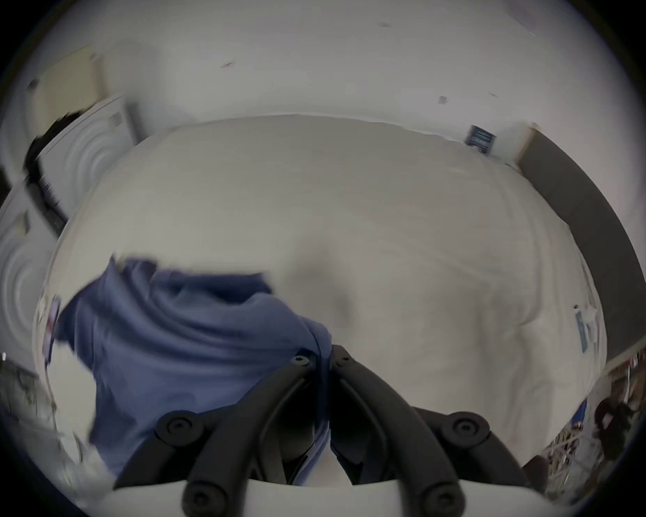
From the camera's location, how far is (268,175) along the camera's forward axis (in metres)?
0.359

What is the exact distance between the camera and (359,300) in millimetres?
232

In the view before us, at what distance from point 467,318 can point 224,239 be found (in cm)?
37.0

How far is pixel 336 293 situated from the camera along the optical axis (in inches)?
9.23

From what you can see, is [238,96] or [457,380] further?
[238,96]

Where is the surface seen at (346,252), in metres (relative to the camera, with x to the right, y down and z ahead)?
(0.032, -0.008, 0.268)

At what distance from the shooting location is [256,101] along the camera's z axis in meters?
0.651

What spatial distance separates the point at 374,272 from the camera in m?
0.255

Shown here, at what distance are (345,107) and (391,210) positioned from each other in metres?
0.690

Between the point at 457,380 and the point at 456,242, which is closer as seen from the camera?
the point at 457,380

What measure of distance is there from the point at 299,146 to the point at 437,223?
0.367m

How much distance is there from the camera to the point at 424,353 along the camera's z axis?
0.200 meters

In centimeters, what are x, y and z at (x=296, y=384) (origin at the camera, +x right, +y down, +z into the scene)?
(-1.1, 5.2, 7.1)

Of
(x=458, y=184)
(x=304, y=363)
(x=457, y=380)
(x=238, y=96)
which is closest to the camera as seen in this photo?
(x=304, y=363)

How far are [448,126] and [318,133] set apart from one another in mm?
747

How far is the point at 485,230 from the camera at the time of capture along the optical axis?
13.06 inches

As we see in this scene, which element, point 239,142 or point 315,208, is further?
point 239,142

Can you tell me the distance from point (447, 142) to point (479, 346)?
2.651 ft

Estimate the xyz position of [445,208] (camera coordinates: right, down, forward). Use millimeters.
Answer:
(253, -105, 351)

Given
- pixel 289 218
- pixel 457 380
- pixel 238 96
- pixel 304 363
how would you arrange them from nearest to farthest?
pixel 304 363
pixel 457 380
pixel 289 218
pixel 238 96

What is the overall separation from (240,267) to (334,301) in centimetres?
12.7

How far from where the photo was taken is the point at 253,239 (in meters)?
0.269

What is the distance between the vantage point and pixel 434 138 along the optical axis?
63.0cm
